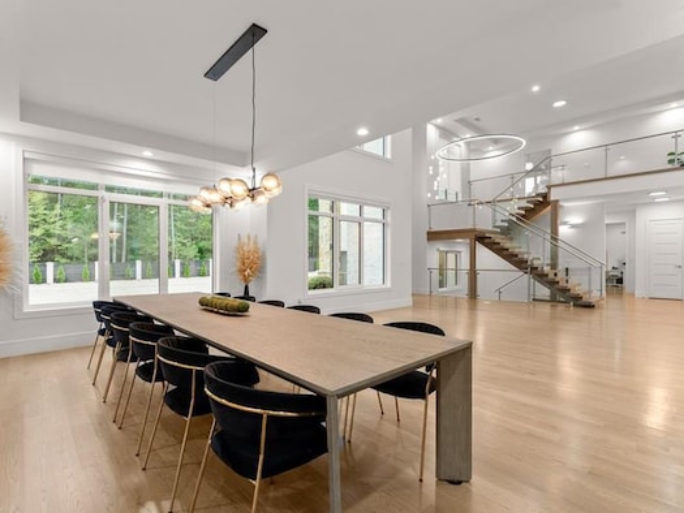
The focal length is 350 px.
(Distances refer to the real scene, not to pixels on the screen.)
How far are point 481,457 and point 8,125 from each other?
611 centimetres

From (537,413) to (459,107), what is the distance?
315 cm

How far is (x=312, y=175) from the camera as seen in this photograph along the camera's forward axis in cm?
753

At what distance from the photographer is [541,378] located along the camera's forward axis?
3.94 meters

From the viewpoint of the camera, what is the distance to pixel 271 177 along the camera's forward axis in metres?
3.29

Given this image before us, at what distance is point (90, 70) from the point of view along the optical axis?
3.28m

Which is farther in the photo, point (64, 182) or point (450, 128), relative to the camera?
point (450, 128)

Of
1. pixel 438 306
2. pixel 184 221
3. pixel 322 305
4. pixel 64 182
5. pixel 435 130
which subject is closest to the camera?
pixel 64 182

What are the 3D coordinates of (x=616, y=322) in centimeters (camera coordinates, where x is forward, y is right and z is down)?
(734, 539, 131)

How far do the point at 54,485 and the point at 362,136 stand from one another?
4656 millimetres

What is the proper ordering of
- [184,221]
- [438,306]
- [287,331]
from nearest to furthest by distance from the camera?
[287,331] < [184,221] < [438,306]

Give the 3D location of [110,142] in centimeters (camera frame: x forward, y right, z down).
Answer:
(466, -330, -162)

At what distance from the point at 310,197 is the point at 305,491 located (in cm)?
635

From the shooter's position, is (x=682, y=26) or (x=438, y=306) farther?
(x=438, y=306)

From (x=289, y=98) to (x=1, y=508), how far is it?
13.8 feet

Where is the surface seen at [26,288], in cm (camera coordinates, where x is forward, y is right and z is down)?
(444, -441, 44)

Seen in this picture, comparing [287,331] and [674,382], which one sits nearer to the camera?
[287,331]

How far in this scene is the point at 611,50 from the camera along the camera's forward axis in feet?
10.0

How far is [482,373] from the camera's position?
13.4 ft

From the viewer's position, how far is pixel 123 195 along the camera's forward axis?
214 inches

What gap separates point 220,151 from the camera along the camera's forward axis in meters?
5.88

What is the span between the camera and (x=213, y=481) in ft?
6.51

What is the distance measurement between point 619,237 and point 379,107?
1332 centimetres
